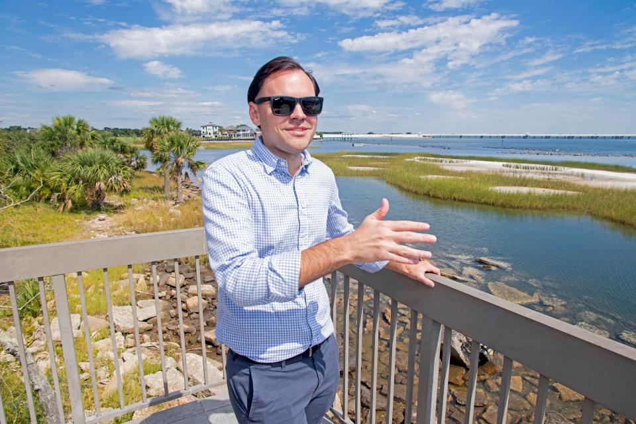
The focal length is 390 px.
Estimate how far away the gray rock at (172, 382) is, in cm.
388.3
